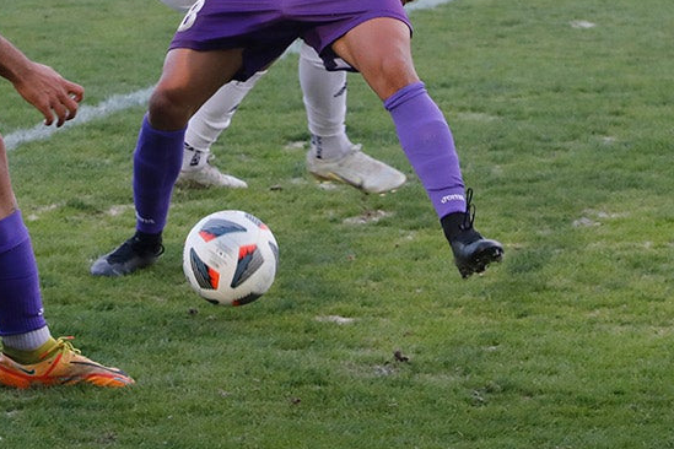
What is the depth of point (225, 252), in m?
5.22
